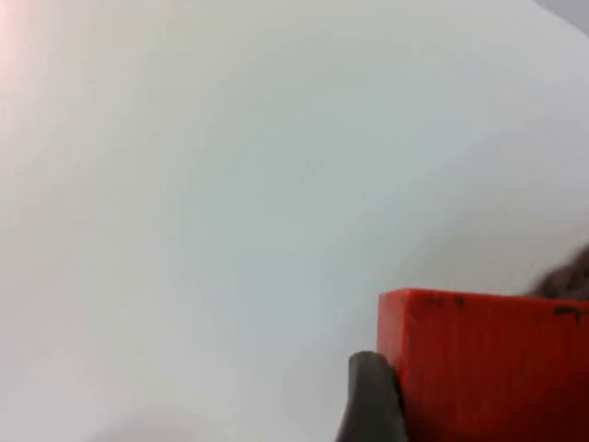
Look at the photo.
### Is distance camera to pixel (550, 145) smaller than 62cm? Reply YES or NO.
YES

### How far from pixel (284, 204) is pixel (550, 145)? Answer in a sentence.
Pixel (550, 145) and pixel (284, 204) are 16.5cm apart.

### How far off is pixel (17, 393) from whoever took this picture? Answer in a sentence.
Relative to the camera, pixel (17, 393) sits at a depth of 29.4cm.

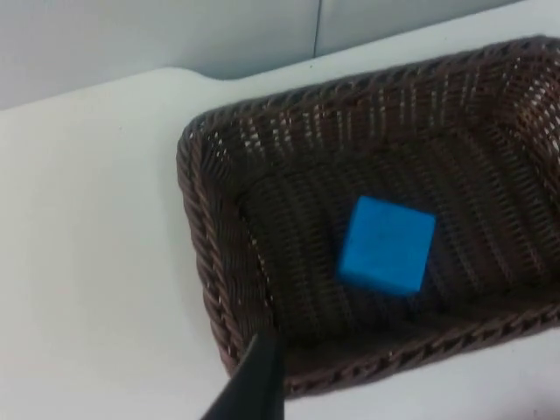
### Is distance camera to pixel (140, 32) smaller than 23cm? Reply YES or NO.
NO

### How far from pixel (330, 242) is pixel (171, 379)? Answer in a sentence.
Pixel (171, 379) and pixel (330, 242) are 14.4cm apart.

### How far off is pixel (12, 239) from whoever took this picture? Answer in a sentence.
Relative to the camera, pixel (12, 239) sits at a depth of 39.8cm.

